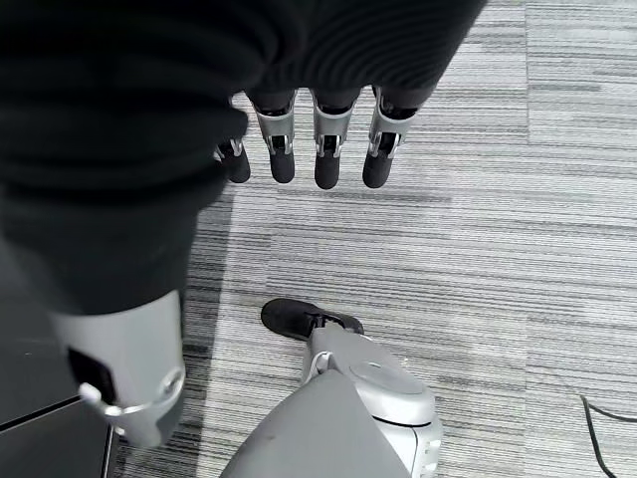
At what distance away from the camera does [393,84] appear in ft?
0.284

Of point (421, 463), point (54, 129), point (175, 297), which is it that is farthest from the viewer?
point (421, 463)

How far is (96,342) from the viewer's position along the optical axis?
64mm

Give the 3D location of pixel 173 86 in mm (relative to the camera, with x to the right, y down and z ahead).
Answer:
(-22, -28, 53)

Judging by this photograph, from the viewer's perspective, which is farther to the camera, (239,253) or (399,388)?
(239,253)

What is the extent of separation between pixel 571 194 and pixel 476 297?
243 millimetres

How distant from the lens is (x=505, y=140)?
1.857ft

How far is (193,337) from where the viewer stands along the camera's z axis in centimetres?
59.2

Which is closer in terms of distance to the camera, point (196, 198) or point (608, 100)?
point (196, 198)

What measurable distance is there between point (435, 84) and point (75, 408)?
389 mm

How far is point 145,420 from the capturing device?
82 millimetres

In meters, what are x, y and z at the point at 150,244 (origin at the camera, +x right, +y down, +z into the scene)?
(-0.030, -0.002, 0.062)

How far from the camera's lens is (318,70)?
0.246 feet

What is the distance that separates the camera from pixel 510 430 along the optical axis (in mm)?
505

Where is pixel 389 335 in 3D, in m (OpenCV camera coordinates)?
(0.150, 0.141, 0.545)

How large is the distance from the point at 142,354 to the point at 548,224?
65.7 cm

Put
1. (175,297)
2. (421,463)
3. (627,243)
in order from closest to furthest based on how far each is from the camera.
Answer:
(175,297), (421,463), (627,243)

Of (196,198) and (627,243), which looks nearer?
(196,198)

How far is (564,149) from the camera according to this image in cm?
55.1

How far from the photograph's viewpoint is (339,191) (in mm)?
592

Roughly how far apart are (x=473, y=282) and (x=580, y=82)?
418mm

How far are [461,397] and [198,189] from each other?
0.591m

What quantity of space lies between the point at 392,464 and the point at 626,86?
0.773m
